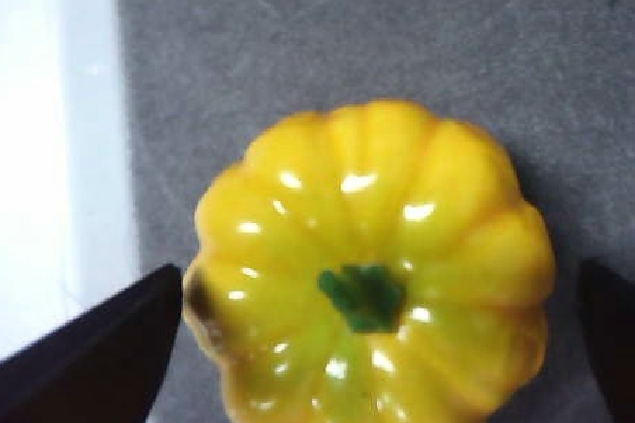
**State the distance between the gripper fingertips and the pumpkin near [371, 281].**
0.4 centimetres.

